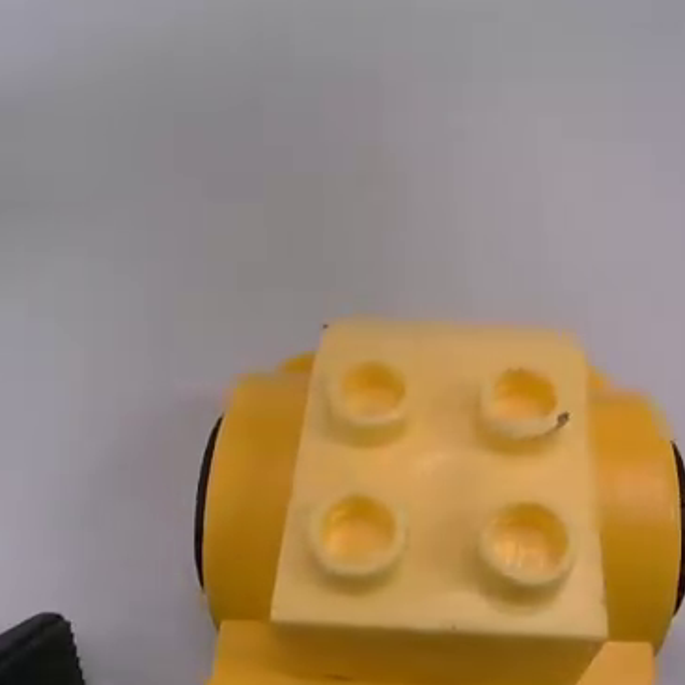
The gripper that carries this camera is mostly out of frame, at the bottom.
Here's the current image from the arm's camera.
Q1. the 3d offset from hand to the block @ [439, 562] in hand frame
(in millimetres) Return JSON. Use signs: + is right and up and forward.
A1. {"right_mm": 1, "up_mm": 25, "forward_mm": -12}

